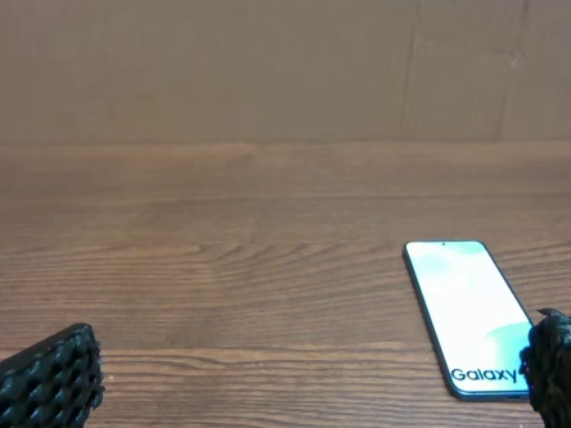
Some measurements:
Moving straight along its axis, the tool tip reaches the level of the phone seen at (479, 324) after 162 mm.
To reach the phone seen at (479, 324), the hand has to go right.
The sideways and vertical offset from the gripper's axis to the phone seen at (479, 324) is 129 mm to the right and 144 mm down.
